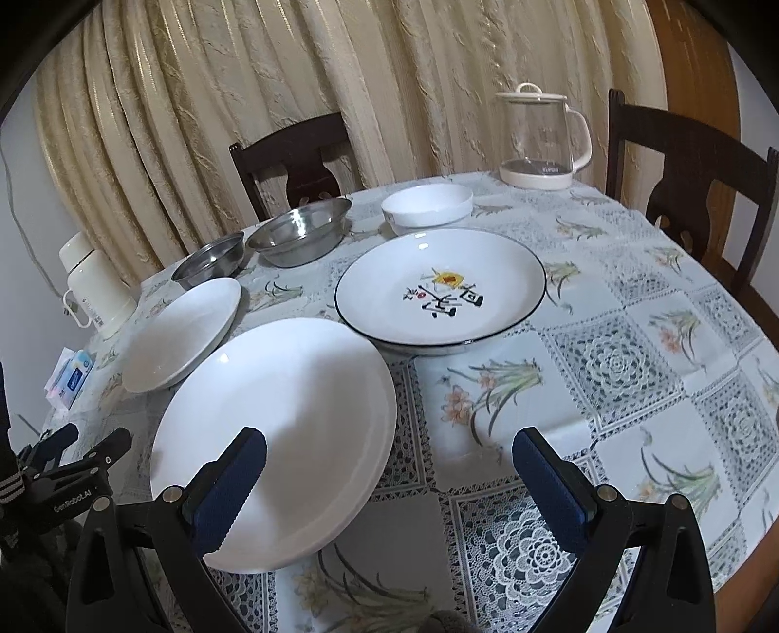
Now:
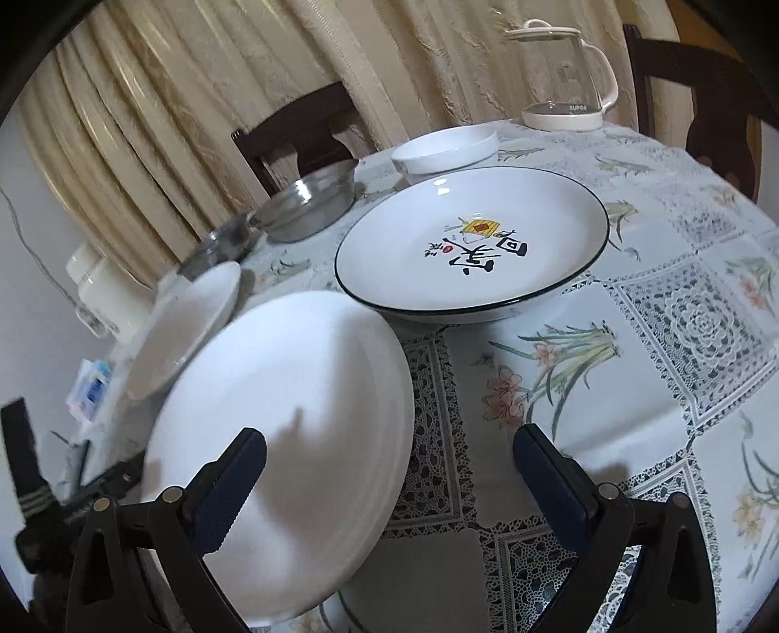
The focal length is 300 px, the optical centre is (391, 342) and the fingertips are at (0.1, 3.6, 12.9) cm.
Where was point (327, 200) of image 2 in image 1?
[321, 236]
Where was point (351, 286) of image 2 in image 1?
[349, 318]
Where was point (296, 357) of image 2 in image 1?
[296, 371]
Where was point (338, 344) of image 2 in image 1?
[336, 363]
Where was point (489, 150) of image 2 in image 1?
[464, 212]
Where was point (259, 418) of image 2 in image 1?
[258, 419]
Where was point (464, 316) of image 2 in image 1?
[431, 349]
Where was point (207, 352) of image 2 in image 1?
[212, 360]
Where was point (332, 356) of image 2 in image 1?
[329, 372]
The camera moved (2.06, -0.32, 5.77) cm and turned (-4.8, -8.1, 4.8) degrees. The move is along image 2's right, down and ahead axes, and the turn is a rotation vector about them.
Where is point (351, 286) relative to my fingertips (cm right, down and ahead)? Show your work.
In image 1: (349, 318)
Lens distortion: small
With the camera's turn undone = (349, 318) rotated by (4.8, 8.1, -4.8) degrees = (389, 295)
Parallax in x = 389 − 351 = 38 px
Pixels from centre = 389 − 391 = -2 px
Depth = (focal length × move right − pixels from centre × move ahead) ÷ parallax = (300 × 2.06 − (-2) × 5.77) ÷ 38 = (618 − (-11.54)) ÷ 38 = 629.54 ÷ 38 = 16.6 cm
Right of the camera = (x − centre x) × depth ÷ focal length = (351 − 391) × 16.6 ÷ 300 = -2.2 cm
Down from the camera = (y − centre y) × depth ÷ focal length = (286 − 342) × 16.6 ÷ 300 = -3.1 cm
From the fingertips = (right, down, depth) − fingertips = (-2.2, -3.1, 16.6) − (0.1, 3.6, 12.9) = (-2.3, -6.7, 3.7) cm
Would closing now pinch that exact spot? no
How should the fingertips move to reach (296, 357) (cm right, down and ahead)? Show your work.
In image 1: (296, 371)
Lens distortion: small
With the camera's turn undone = (296, 371) rotated by (4.8, 8.1, -4.8) degrees = (343, 351)
Parallax in x = 343 − 296 = 47 px
Pixels from centre = 343 − 391 = -48 px
Depth = (focal length × move right − pixels from centre × move ahead) ÷ parallax = (300 × 2.06 − (-48) × 5.77) ÷ 47 = (618 − (-276.96)) ÷ 47 = 894.96 ÷ 47 = 19.0 cm
Right of the camera ≈ -6.3 cm
Down from the camera ≈ 1.0 cm
From the fingertips = (right, down, depth) − fingertips = (-6.3, 1.0, 19.0) − (0.1, 3.6, 12.9) = (-6.4, -2.6, 6.1) cm
Would closing now pinch that exact spot? no
